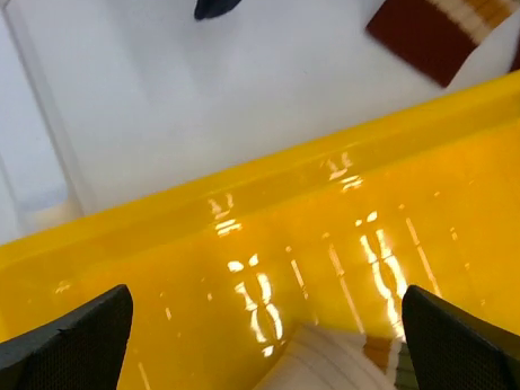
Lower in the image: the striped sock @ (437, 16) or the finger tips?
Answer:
The finger tips.
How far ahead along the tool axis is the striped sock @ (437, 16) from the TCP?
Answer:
8.8 in.
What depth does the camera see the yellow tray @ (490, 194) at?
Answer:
11.8 in.
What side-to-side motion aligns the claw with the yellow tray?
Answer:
Right 5.9 in.
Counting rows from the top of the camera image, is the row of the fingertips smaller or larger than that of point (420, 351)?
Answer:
Smaller.
